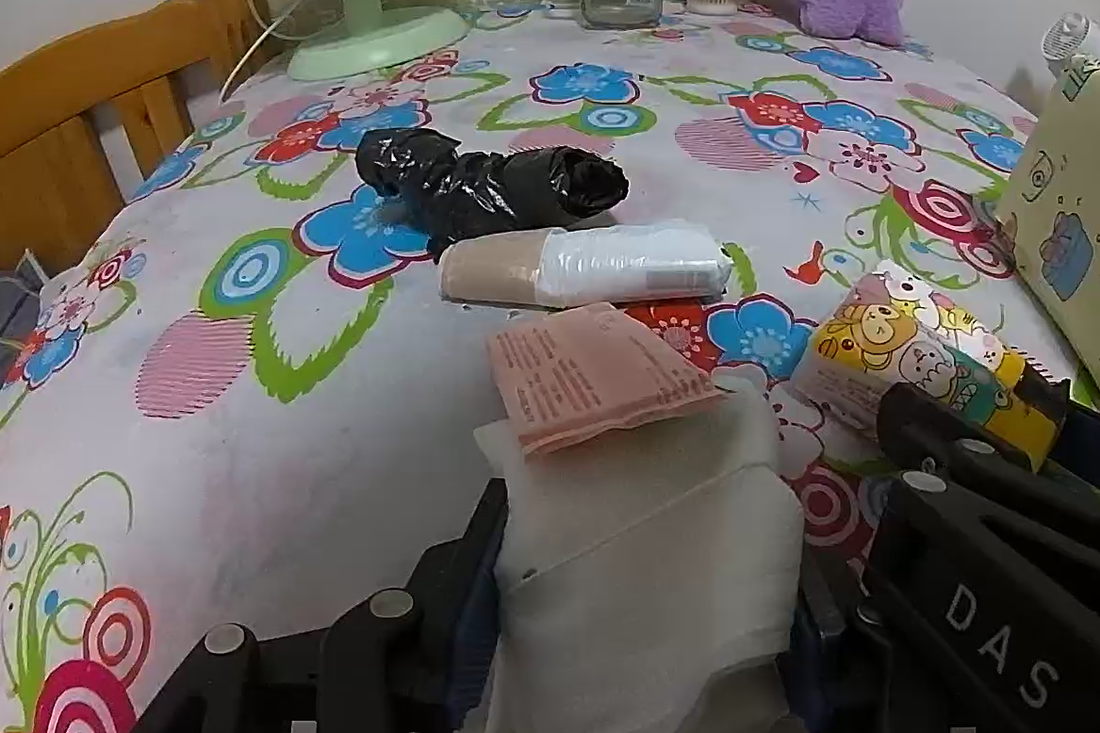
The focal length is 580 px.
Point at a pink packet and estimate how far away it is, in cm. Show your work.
Pixel: (597, 386)
Opposite edges: (501, 395), (671, 347)
Size in pixels = sqrt((671 - 501)^2 + (395 - 347)^2) = 177 px
True size ≈ 3.8 cm
Depth = focal length * true size / size in pixels = 580 * 3.8 / 177 = 12.5 cm
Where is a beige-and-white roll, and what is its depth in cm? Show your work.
Pixel: (587, 273)
Opposite edges: (439, 276), (727, 258)
Size in pixels = sqrt((727 - 439)^2 + (276 - 258)^2) = 289 px
True size ≈ 9.7 cm
Depth = focal length * true size / size in pixels = 580 * 9.7 / 289 = 19.5 cm
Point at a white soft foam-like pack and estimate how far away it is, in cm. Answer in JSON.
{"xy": [644, 669], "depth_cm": 8.1}
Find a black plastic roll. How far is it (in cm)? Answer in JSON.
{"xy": [493, 188], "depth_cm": 20.3}
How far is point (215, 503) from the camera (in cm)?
13.5
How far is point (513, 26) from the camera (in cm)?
48.5
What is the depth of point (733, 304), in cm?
19.8
